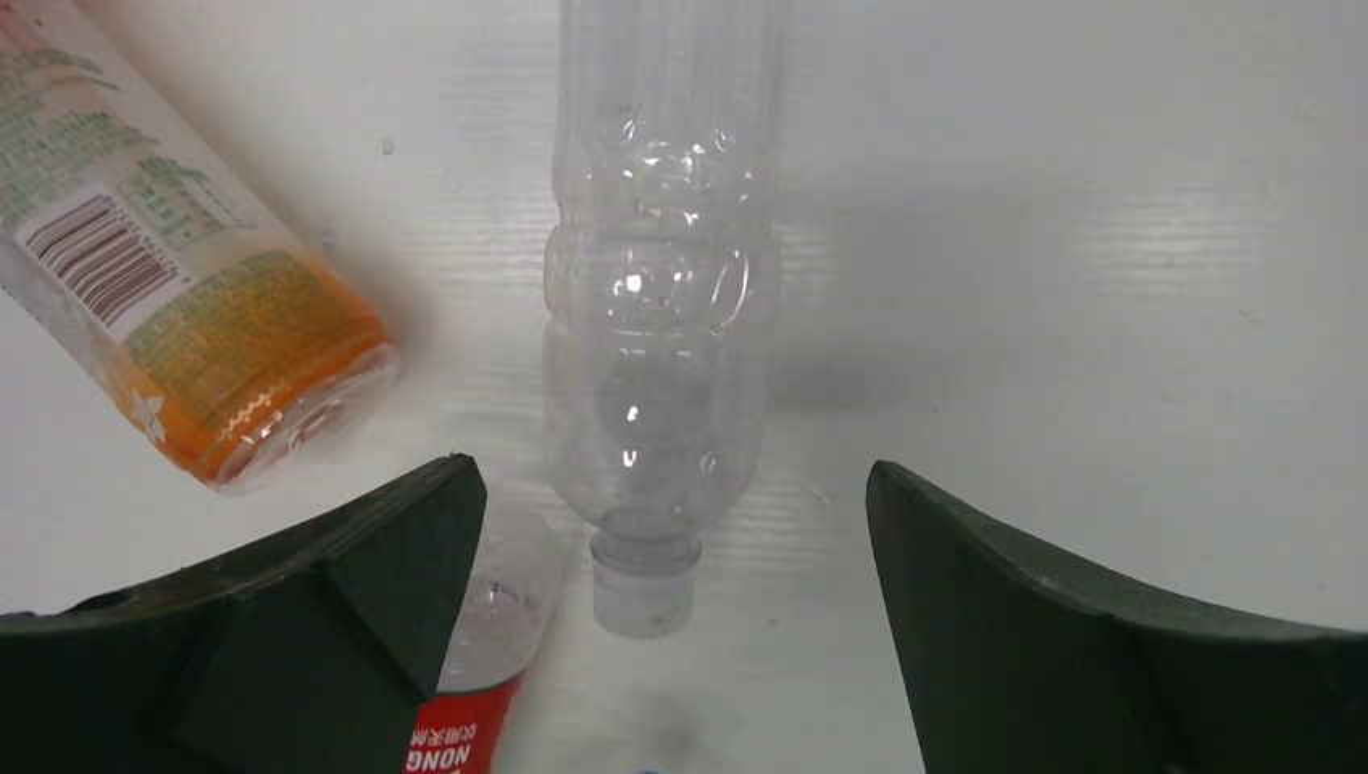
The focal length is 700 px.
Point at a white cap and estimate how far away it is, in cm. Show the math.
Position in the image: (642, 603)
Endpoints: (594, 595), (691, 603)
Apparent size = √((691 - 594)² + (603 - 595)²) = 97 px
True size ≈ 3.4 cm
Distance from the camera = focal length × true size / apparent size = 700 × 3.4 / 97 = 24.5 cm
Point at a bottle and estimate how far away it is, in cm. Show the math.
Position in the image: (662, 253)
Endpoints: (552, 316), (770, 320)
Apparent size = √((770 - 552)² + (320 - 316)²) = 218 px
True size ≈ 7.0 cm
Distance from the camera = focal length × true size / apparent size = 700 × 7.0 / 218 = 22.5 cm
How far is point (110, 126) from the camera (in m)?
0.175
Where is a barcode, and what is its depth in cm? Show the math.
Position in the image: (92, 245)
Endpoints: (61, 214), (142, 300)
Apparent size = √((142 - 61)² + (300 - 214)²) = 118 px
True size ≈ 2.7 cm
Distance from the camera = focal length × true size / apparent size = 700 × 2.7 / 118 = 16.0 cm
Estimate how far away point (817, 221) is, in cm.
21.9
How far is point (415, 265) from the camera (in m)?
0.226
